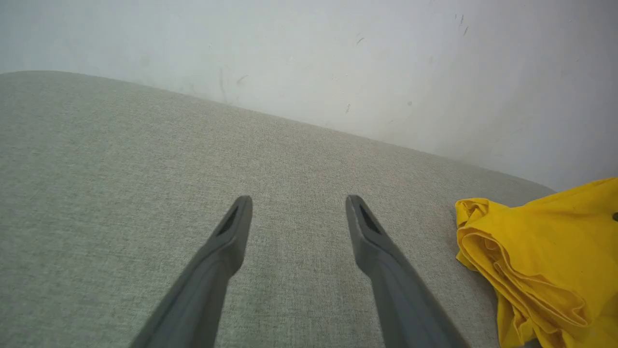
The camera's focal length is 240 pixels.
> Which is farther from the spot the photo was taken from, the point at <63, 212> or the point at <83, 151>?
point at <83, 151>
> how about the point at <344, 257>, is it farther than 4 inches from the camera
yes
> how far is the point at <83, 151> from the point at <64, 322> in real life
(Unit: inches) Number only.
6
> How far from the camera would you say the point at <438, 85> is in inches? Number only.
20
